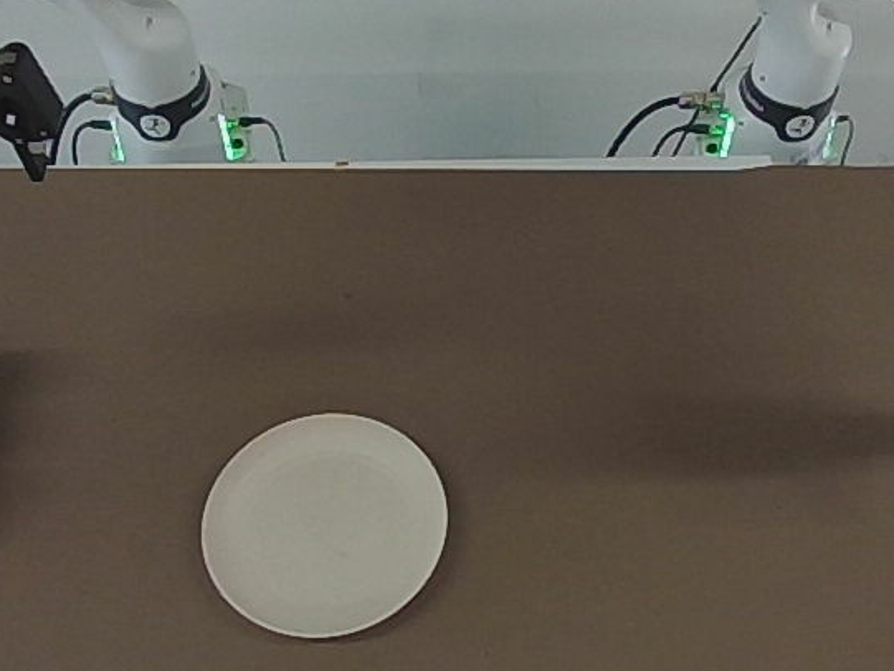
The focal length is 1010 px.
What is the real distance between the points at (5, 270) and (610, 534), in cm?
73.2
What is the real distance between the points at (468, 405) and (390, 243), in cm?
24.0
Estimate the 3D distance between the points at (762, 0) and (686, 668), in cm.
76.6
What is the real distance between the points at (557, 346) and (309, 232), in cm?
32.5
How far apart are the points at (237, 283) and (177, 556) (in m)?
0.33
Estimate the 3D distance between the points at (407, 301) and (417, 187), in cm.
18.0
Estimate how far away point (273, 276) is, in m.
1.14
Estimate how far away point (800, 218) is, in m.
1.20
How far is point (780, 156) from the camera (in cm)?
135.4
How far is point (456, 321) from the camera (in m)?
1.11
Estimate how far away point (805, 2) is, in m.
1.17
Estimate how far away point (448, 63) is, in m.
1.89
